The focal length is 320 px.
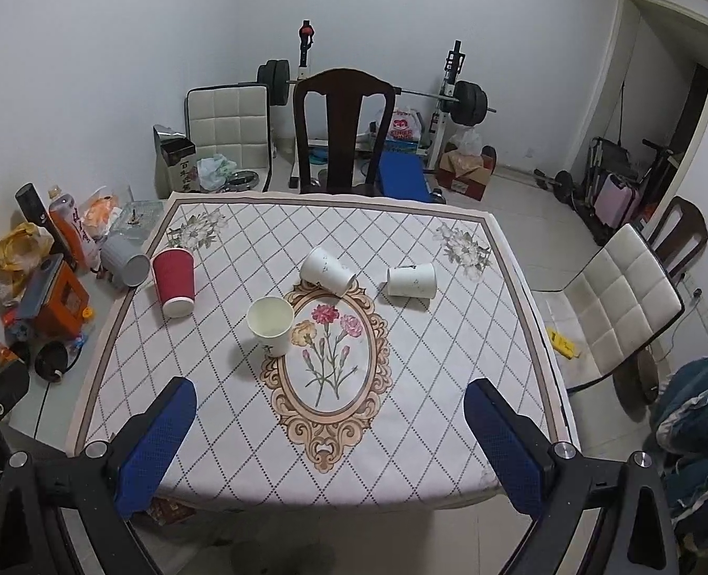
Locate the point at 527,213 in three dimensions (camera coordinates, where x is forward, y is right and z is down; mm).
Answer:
(2270, 1390, -581)

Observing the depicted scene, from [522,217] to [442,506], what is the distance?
7.591 feet

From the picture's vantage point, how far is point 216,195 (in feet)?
2.59

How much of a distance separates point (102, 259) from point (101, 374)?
25.5 centimetres

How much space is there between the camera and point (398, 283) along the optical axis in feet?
1.97

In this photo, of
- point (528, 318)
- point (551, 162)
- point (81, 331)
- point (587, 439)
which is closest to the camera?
point (81, 331)

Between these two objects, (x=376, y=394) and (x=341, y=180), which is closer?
(x=376, y=394)

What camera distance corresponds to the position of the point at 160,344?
1.644ft

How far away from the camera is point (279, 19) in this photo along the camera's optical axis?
5.173ft

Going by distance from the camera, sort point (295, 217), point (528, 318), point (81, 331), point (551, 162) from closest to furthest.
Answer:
point (81, 331), point (528, 318), point (295, 217), point (551, 162)

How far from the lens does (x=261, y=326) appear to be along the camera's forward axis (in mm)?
467

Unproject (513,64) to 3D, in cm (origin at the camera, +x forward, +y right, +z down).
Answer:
(185.7, 129.0, -172.8)

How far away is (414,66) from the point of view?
1.93 meters

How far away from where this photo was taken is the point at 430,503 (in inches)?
15.93

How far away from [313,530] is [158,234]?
1041mm

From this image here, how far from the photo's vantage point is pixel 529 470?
70mm

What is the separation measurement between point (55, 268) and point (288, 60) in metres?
2.12

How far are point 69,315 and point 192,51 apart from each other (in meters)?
1.39

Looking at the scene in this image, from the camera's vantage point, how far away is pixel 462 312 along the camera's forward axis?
63.1 cm

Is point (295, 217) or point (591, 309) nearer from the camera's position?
point (295, 217)

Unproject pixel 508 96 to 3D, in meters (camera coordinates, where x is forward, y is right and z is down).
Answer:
(2.086, 1.298, -1.549)

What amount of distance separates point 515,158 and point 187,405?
315.6cm

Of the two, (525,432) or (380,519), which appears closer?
(525,432)
